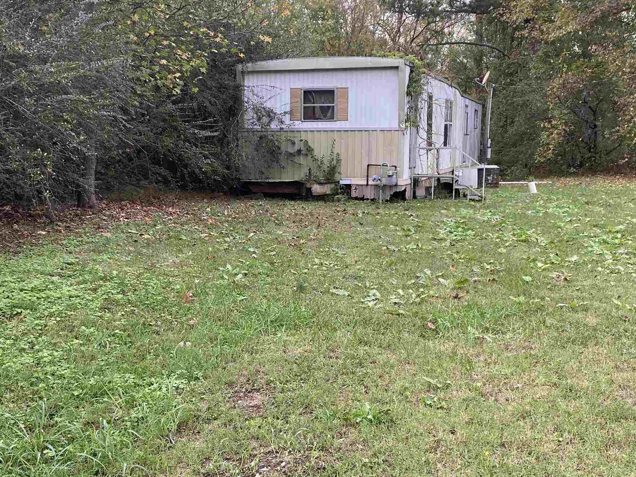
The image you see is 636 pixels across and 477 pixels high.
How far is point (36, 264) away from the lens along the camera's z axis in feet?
21.2

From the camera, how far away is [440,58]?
101 feet

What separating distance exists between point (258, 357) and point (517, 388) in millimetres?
1477

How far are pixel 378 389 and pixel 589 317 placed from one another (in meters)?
2.20

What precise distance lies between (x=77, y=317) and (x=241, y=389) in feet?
5.77

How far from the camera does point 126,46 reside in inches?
364

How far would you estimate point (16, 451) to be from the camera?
2896 mm

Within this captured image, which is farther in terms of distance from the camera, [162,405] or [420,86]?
[420,86]

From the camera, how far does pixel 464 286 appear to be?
6015mm

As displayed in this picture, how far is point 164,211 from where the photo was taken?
38.4ft

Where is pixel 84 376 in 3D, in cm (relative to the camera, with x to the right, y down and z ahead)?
(-129, 76, 373)

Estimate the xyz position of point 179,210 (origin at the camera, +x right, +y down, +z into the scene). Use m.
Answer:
(-2.41, -0.49, 11.93)

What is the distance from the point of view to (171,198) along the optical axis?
542 inches

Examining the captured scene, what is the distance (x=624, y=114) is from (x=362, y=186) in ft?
39.2

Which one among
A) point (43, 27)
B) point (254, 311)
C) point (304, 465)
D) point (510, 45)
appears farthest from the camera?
point (510, 45)

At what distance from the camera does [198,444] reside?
3.06 metres

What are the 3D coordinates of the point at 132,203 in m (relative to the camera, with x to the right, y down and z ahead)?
(-3.44, -0.65, 12.66)

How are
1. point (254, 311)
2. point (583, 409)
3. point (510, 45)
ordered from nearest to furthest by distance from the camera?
point (583, 409)
point (254, 311)
point (510, 45)

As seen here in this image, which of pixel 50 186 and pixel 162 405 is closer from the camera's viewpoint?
pixel 162 405

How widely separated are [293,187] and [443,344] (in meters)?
10.0

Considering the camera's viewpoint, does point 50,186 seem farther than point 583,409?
Yes

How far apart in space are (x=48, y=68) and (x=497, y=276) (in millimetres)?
4839

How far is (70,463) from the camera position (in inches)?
113
